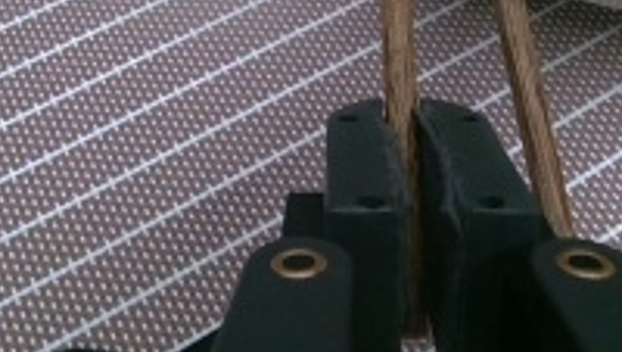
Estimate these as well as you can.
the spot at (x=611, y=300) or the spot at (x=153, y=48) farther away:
The spot at (x=153, y=48).
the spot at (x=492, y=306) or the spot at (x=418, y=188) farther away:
The spot at (x=418, y=188).
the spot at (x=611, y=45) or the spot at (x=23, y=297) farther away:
The spot at (x=611, y=45).
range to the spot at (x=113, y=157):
15.3 cm.
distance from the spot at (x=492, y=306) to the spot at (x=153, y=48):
11.8 cm.
